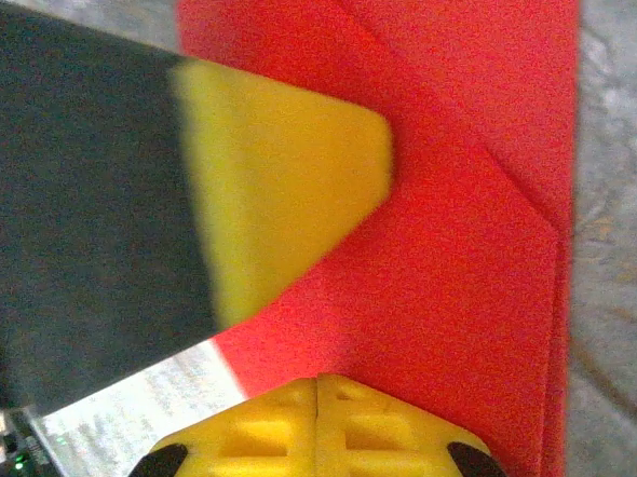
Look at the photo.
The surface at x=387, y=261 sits 8.4 cm from the camera.
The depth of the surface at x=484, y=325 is 7.2 cm.
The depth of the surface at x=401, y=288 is 8.2 cm.
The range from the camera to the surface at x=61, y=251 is 5.2 cm.
